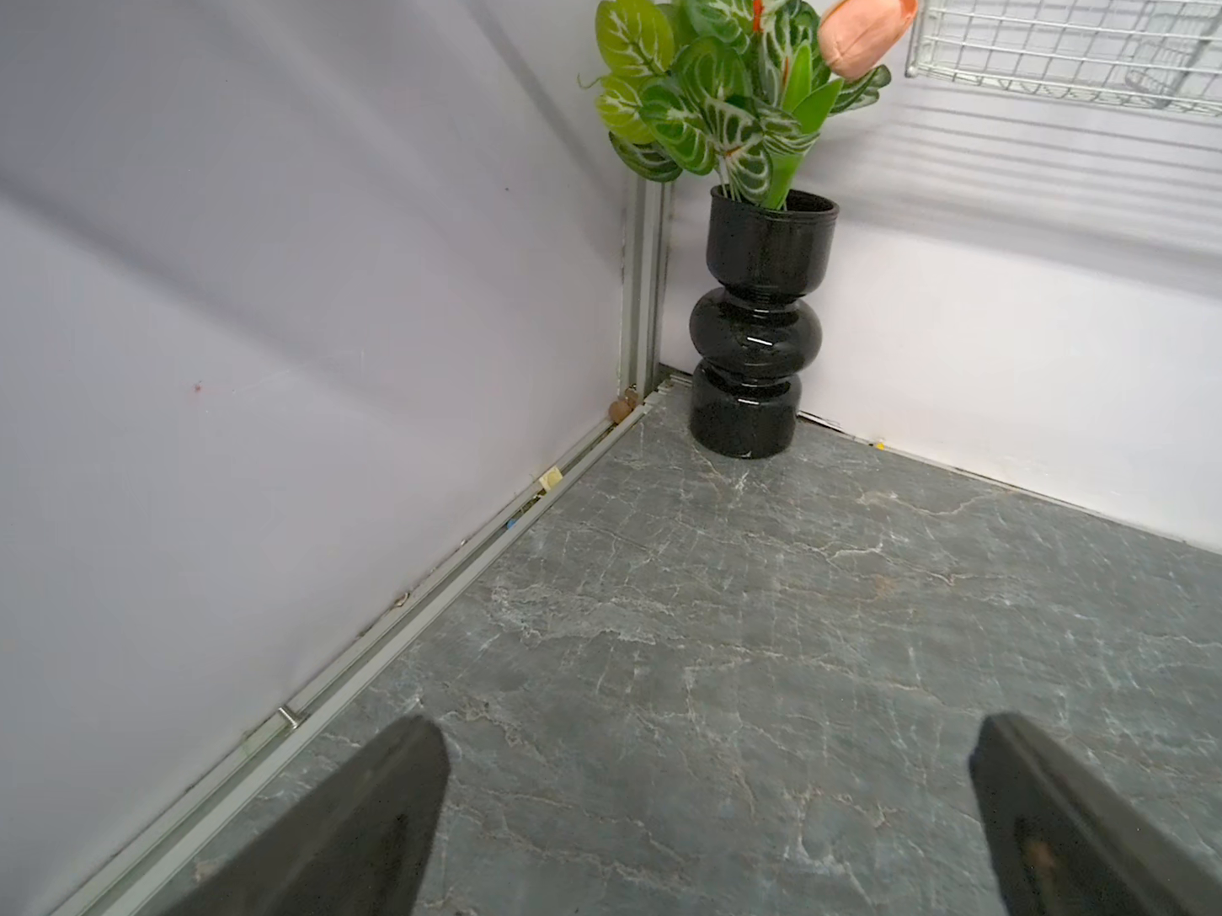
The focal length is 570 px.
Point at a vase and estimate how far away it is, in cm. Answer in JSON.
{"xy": [755, 327], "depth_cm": 40.8}
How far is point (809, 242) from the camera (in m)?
0.376
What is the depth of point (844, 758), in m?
0.266
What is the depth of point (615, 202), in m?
0.477
